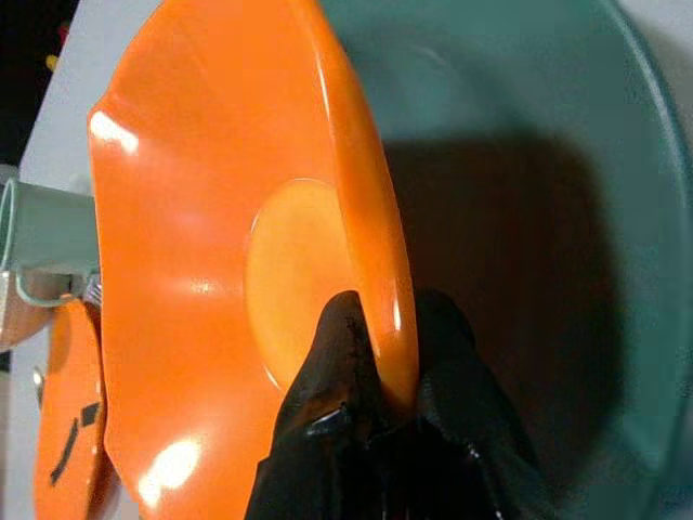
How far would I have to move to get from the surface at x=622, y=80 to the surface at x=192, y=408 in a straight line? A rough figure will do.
19 cm

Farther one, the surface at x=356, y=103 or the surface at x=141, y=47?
the surface at x=141, y=47

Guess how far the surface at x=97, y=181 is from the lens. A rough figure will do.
19 cm

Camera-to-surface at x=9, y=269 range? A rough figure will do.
36 cm

